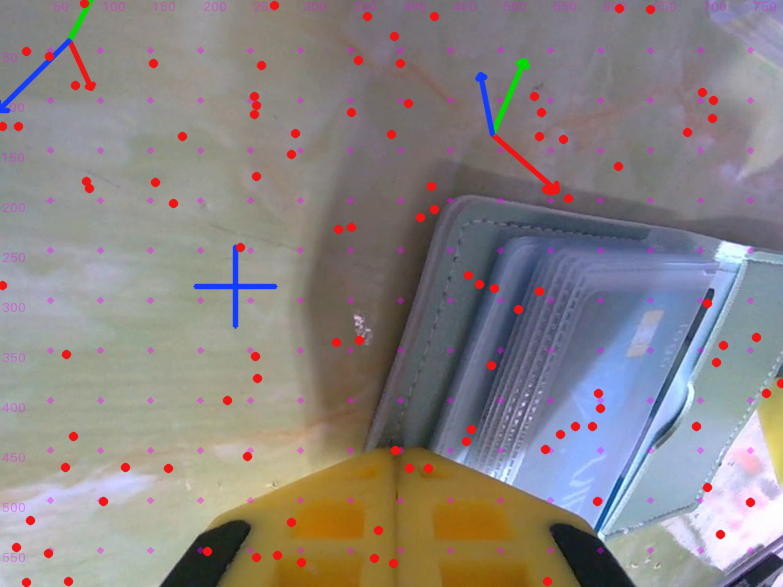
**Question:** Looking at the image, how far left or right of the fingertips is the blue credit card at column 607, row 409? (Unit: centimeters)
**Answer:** 4.7 right

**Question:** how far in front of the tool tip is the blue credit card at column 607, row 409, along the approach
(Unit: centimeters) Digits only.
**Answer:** 1.3

